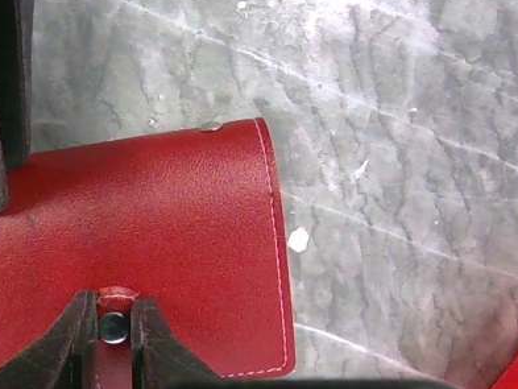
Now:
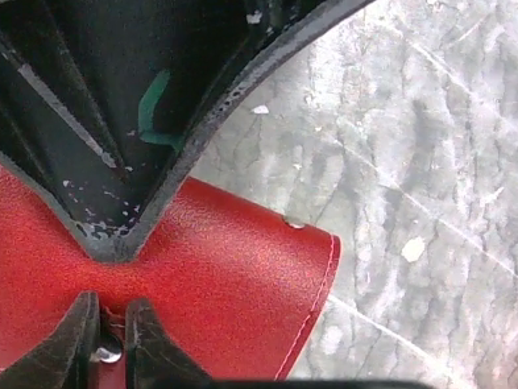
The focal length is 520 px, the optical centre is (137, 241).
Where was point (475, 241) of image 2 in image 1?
[357, 218]
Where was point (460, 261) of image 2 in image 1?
[349, 240]
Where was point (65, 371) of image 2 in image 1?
on the gripper
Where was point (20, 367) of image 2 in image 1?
on the gripper
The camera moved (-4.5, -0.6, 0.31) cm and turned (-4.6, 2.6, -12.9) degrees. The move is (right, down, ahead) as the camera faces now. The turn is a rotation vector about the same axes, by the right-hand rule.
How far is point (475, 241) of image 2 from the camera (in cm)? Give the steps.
In image 1: (357, 218)
Lens distortion: small
Corrected for the turn = (357, 218) rotated by (4.6, -2.6, 12.9) degrees = (335, 224)
Disparity in x = 335 - 475 = -140 px
Pixels from centre = 335 - 137 = 198 px
Depth = (focal length * move right - pixels from centre * move ahead) / disparity = (520 * (-4.5) - 198 * 0.31) / (-140) = (-2340 - 61.38) / (-140) = -2401.38 / (-140) = 17.2 cm
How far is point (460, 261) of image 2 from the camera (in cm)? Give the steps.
In image 1: (349, 240)
Lens distortion: small
Corrected for the turn = (349, 240) rotated by (4.6, -2.6, 12.9) degrees = (322, 243)
Disparity in x = 322 - 460 = -138 px
Pixels from centre = 322 - 137 = 185 px
Depth = (focal length * move right - pixels from centre * move ahead) / disparity = (520 * (-4.5) - 185 * 0.31) / (-138) = (-2340 - 57.35) / (-138) = -2397.35 / (-138) = 17.4 cm
